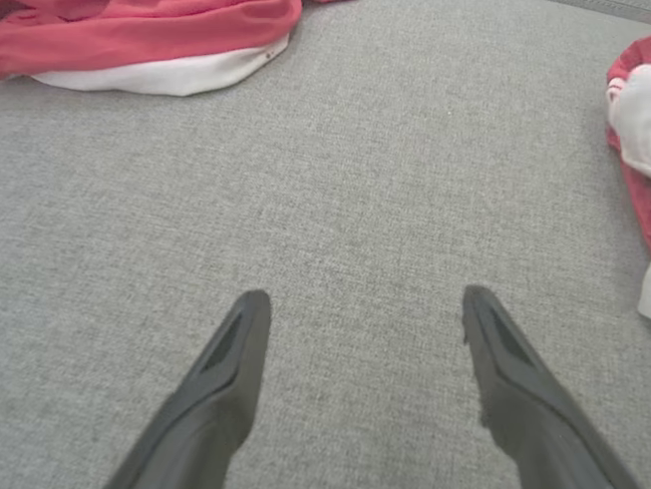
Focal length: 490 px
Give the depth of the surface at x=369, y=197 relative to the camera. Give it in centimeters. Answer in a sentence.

From the lens, the surface at x=369, y=197 is about 19 centimetres away.

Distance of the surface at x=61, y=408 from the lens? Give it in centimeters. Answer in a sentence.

The z-distance from the camera to the surface at x=61, y=408 is 14 centimetres.

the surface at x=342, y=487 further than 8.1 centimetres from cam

yes

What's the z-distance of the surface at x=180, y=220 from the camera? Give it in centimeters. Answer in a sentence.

The photo places the surface at x=180, y=220 at a depth of 18 centimetres.

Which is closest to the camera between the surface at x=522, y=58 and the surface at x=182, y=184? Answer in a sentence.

Of the surface at x=522, y=58 and the surface at x=182, y=184, the camera is closer to the surface at x=182, y=184.

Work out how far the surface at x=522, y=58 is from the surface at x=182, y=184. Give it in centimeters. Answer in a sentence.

Going straight from the surface at x=522, y=58 to the surface at x=182, y=184 covers 20 centimetres.

